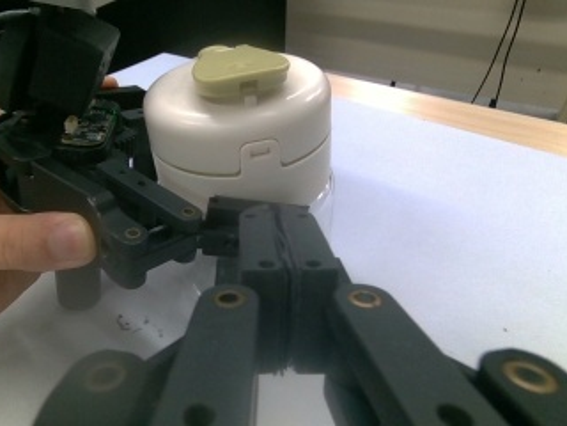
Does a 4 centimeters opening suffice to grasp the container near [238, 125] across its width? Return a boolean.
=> False
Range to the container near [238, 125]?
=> 5.3 inches.
